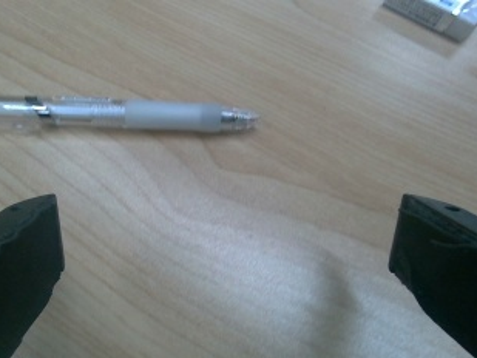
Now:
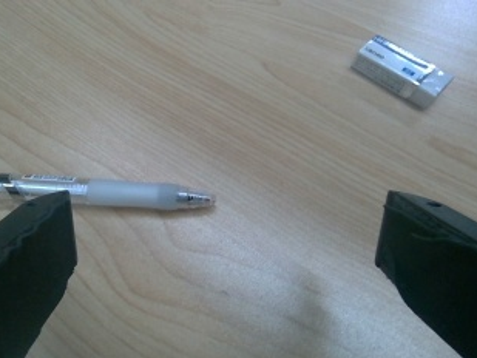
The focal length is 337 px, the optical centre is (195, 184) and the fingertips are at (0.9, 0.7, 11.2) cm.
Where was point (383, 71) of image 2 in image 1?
[419, 3]
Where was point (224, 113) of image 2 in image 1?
[259, 45]
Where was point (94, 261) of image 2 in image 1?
[134, 184]
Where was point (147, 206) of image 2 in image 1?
[188, 128]
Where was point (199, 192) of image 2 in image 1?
[245, 111]
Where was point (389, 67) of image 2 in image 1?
out of view
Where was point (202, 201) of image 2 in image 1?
[248, 121]
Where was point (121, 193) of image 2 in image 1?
[161, 115]
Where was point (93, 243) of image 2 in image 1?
[131, 166]
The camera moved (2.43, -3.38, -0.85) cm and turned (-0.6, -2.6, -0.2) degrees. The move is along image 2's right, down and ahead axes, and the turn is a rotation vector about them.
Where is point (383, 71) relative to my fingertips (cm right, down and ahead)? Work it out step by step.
Same point in image 1: (419, 3)
Lens distortion: small
Without the rotation = (419, 3) rotated by (0.6, 2.6, 0.2) degrees = (444, -7)
Parallax in y = -7 - 71 = -78 px
Pixels from centre = -7 - 184 = -191 px
Depth = (focal length · move down - pixels from centre · move ahead) / parallax = (337 · (-3.38) - (-191) · (-0.85)) / (-78) = (-1139.06 - 162.35) / (-78) = -1301.41 / (-78) = 16.7 cm
Right of the camera = (x - centre x) · depth / focal length = (383 - 195) · 16.7 / 337 = 9.3 cm
Down from the camera = (y - centre y) · depth / focal length = (71 - 184) · 16.7 / 337 = -5.6 cm
Offset = (right, down, depth) - fingertips = (9.3, -5.6, 16.7) - (0.9, 0.7, 11.2) = (8.4, -6.3, 5.5) cm
If I closed now, would that point be between the fingertips? no
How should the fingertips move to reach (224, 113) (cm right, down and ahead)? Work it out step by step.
Same point in image 1: (259, 45)
Lens distortion: small
Without the rotation = (259, 45) rotated by (0.6, 2.6, 0.2) degrees = (276, 40)
Parallax in y = 40 - 113 = -73 px
Pixels from centre = 40 - 184 = -144 px
Depth = (focal length · move down - pixels from centre · move ahead) / parallax = (337 · (-3.38) - (-144) · (-0.85)) / (-73) = (-1139.06 - 122.4) / (-73) = -1261.46 / (-73) = 17.3 cm
Right of the camera = (x - centre x) · depth / focal length = (224 - 195) · 17.3 / 337 = 1.5 cm
Down from the camera = (y - centre y) · depth / focal length = (113 - 184) · 17.3 / 337 = -3.6 cm
Offset = (right, down, depth) - fingertips = (1.5, -3.6, 17.3) - (0.9, 0.7, 11.2) = (0.6, -4.3, 6.1) cm
If I closed now, would that point be between the fingertips? no
